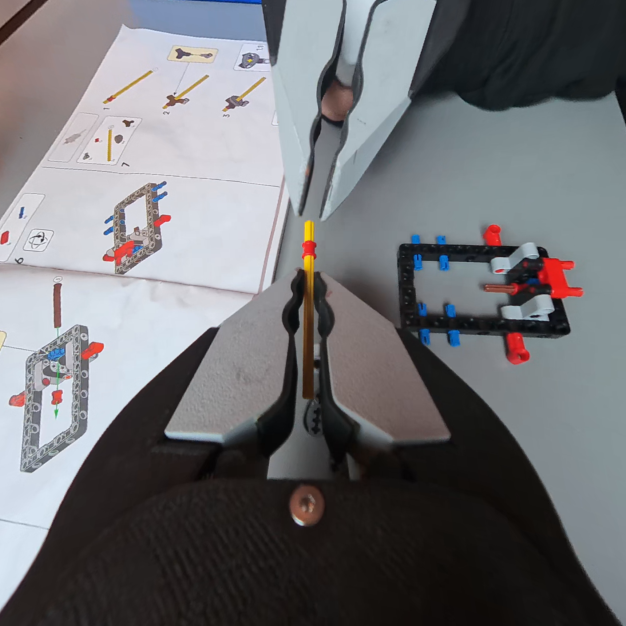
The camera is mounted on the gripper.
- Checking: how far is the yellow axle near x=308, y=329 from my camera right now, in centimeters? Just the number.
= 13.1
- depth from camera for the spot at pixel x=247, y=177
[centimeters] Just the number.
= 20.9
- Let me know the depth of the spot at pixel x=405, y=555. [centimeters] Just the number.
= 4.6
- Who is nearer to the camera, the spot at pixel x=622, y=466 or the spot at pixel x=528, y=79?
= spot at pixel x=622, y=466
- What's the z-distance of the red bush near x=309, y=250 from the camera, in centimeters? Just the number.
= 14.4
